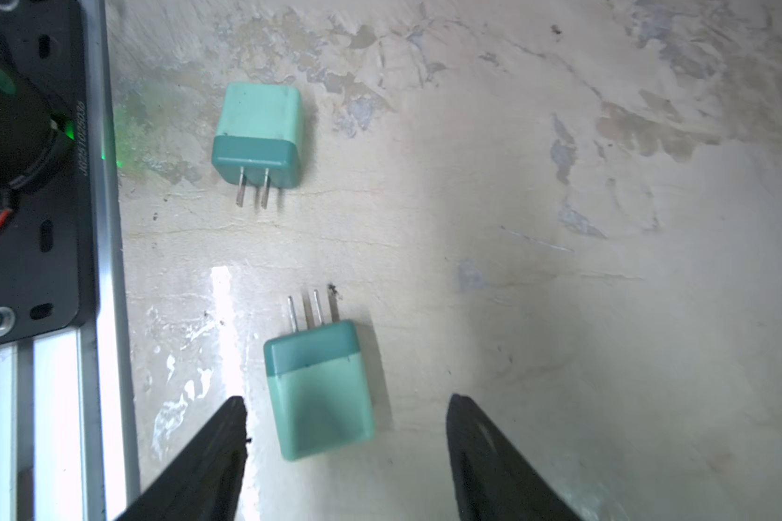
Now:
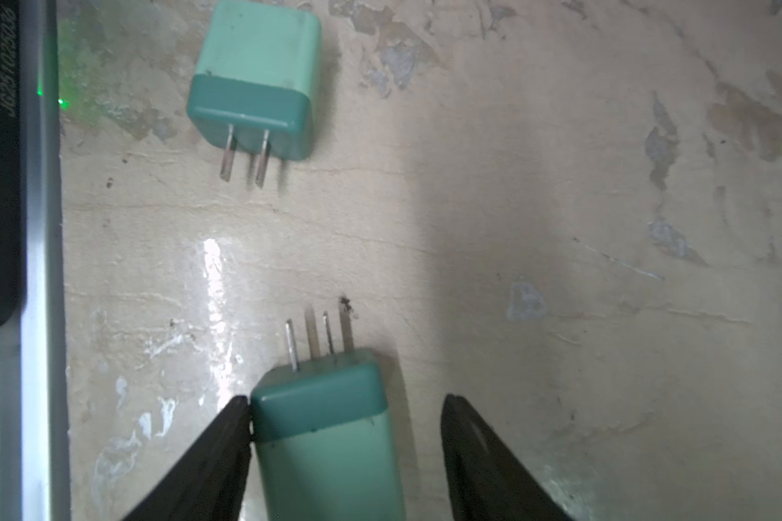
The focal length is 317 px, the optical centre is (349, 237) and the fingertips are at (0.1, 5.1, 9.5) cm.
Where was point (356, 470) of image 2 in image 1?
[339, 392]
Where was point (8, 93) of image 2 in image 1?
[82, 160]
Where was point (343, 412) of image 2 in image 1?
[328, 353]
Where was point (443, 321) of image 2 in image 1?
[407, 296]
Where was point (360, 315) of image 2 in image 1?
[344, 296]
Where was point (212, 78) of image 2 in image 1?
[227, 137]
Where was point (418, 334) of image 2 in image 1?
[388, 307]
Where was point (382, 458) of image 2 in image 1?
[356, 384]
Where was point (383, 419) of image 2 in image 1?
[356, 358]
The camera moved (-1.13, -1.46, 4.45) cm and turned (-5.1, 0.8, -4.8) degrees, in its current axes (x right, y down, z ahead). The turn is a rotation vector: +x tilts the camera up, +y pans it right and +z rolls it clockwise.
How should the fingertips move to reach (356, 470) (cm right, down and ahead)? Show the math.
Same point in image 1: (339, 392)
Lens distortion: small
Without the rotation = (339, 392) rotated by (5.1, -0.8, 4.8) degrees = (324, 357)
Parallax in y = 357 − 470 = -113 px
Pixels from centre = 357 − 237 = 120 px
Depth = (focal length × move down − pixels from centre × move ahead) / parallax = (317 × (-1.46) − 120 × 4.45) / (-113) = (-462.82 − 534) / (-113) = -996.82 / (-113) = 8.8 cm
Right of the camera ≈ 0.2 cm
Down from the camera ≈ 6.1 cm
From the fingertips = (right, down, depth) − fingertips = (0.2, 6.1, 8.8) − (0.1, 5.1, 9.5) = (0.1, 1.0, -0.7) cm
Is that point where the fingertips would close? yes
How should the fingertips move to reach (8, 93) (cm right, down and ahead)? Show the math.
Same point in image 1: (82, 160)
Lens distortion: small
Without the rotation = (82, 160) rotated by (5.1, -0.8, 4.8) degrees = (75, 105)
Parallax in x = 75 − 8 = 67 px
Pixels from centre = 75 − 349 = -274 px
Depth = (focal length × move right − pixels from centre × move ahead) / parallax = (317 × (-1.13) − (-274) × 4.45) / 67 = (-358.21 − (-1219.3)) / 67 = 861.09 / 67 = 12.9 cm
Right of the camera ≈ -14.0 cm
Down from the camera ≈ -5.5 cm
From the fingertips = (right, down, depth) − fingertips = (-14.0, -5.5, 12.9) − (0.1, 5.1, 9.5) = (-14.1, -10.6, 3.4) cm
Is that point where the fingertips would close? no
